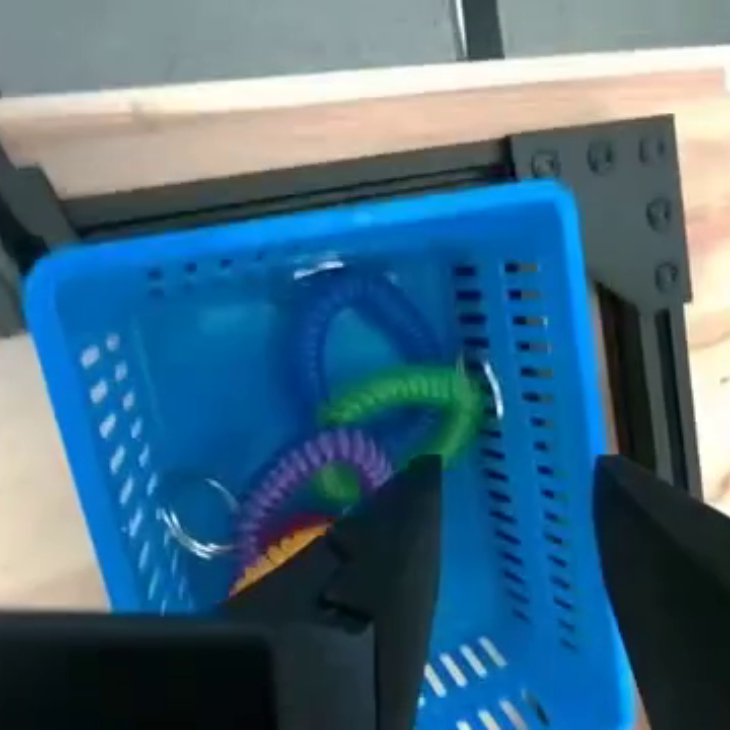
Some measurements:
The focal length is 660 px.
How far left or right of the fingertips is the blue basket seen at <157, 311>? Best guess: 8.6 cm to the left.
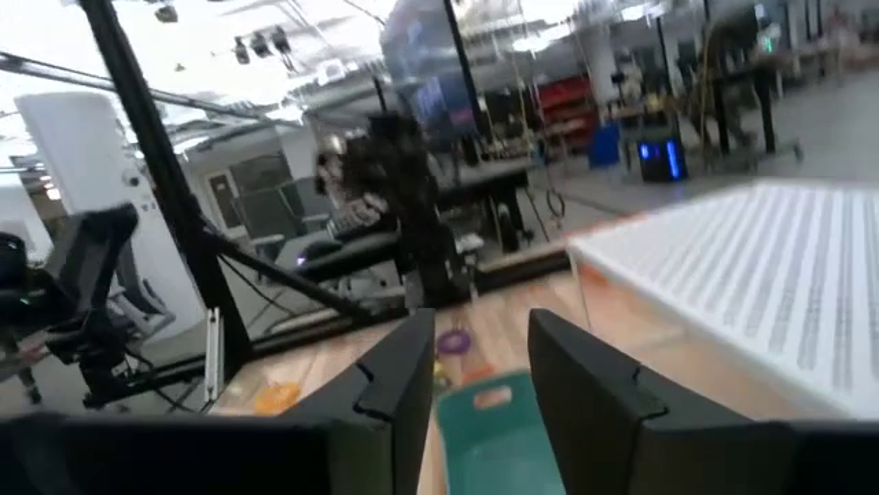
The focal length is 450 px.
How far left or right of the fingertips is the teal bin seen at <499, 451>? Best guess: 3.8 cm to the right.
